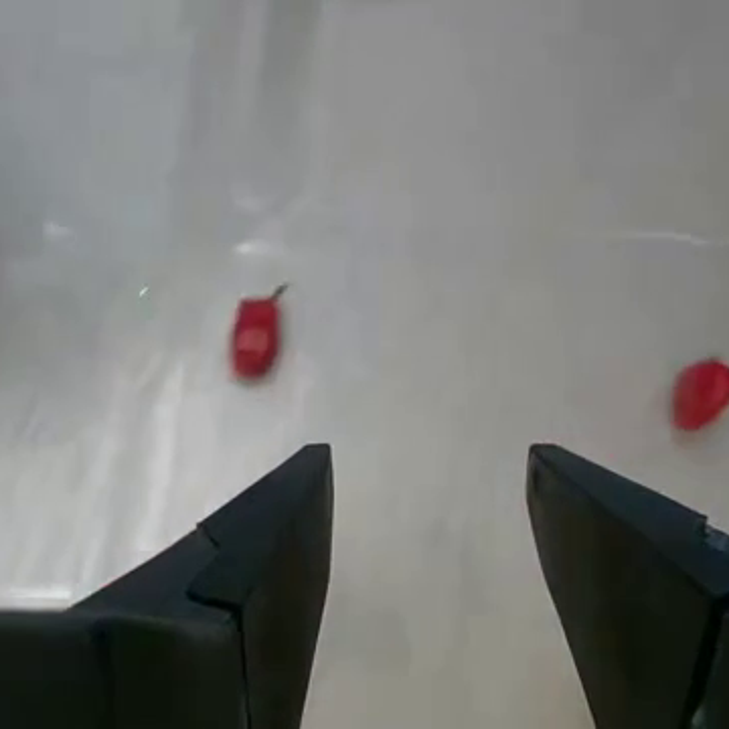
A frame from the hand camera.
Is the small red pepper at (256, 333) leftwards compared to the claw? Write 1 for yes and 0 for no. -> 1
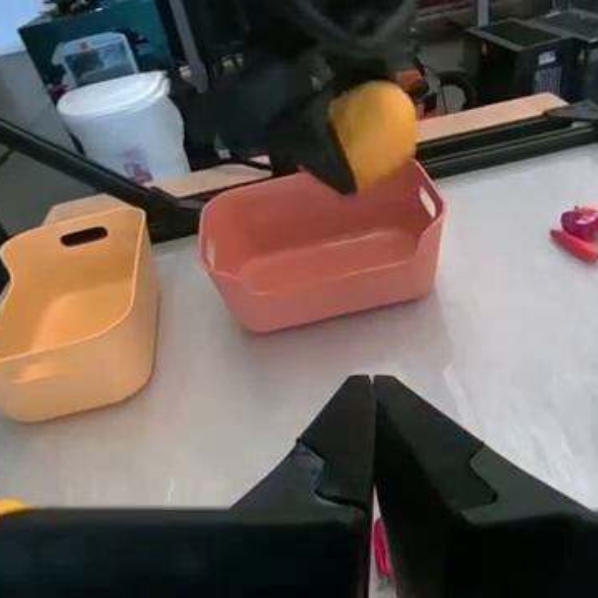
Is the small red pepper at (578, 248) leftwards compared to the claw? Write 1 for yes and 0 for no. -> 0
